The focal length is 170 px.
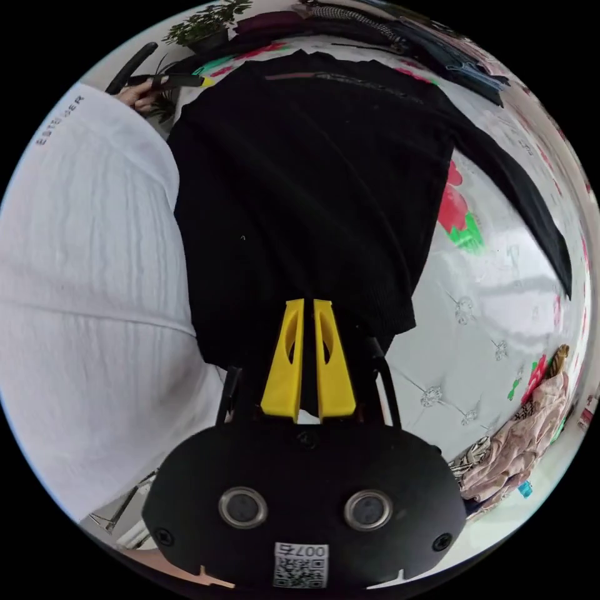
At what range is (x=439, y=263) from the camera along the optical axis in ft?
0.535

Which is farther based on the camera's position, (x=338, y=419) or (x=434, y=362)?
(x=434, y=362)

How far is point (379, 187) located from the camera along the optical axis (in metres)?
0.159

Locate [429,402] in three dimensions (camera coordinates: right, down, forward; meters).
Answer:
(0.172, 0.129, 0.178)

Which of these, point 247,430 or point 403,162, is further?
point 403,162

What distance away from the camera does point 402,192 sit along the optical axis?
0.155 m

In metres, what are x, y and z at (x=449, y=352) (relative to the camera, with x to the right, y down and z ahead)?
(0.186, 0.058, 0.169)

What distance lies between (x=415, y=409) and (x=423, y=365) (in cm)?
6.7

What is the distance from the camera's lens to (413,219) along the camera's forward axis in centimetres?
15.6

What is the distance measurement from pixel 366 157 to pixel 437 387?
0.302m

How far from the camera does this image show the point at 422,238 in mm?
156

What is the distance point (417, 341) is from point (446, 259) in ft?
0.341

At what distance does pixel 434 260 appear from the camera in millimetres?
164

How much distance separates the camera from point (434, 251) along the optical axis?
16.3 cm

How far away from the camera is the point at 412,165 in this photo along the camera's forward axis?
147mm

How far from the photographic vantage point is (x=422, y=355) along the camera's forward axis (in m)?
0.175

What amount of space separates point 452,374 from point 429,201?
0.219 meters

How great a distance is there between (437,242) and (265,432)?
23.6cm

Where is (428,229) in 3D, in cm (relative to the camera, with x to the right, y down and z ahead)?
(14.1, -8.5, 15.4)

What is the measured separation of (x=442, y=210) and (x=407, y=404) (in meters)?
0.250

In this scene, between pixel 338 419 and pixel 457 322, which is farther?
pixel 457 322
